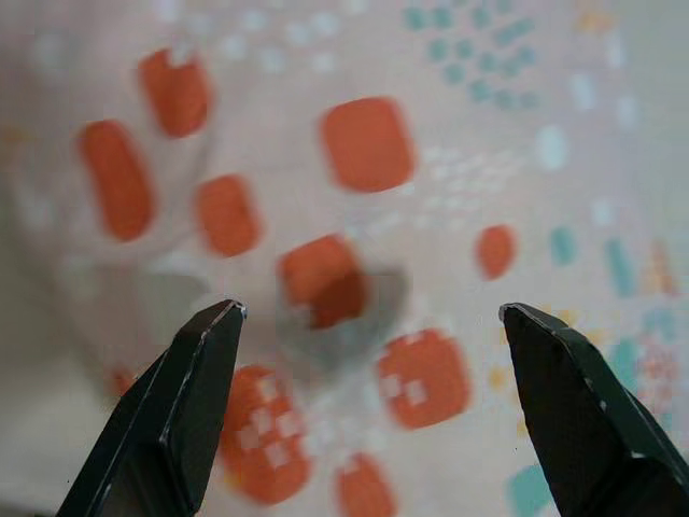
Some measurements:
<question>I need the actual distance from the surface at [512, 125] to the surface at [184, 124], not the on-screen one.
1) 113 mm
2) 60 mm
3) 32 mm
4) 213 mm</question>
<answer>1)</answer>
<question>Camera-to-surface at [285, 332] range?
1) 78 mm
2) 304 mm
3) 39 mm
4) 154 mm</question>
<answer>4)</answer>
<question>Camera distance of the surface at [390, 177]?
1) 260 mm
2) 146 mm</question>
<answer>2)</answer>
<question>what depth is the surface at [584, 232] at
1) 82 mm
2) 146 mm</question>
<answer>2)</answer>
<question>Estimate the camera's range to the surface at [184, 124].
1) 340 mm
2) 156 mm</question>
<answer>2)</answer>
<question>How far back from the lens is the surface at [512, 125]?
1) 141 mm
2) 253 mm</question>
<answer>1)</answer>
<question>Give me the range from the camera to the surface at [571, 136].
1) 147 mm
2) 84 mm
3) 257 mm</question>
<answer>1)</answer>
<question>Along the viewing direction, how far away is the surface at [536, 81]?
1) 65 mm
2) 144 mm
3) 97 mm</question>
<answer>2)</answer>
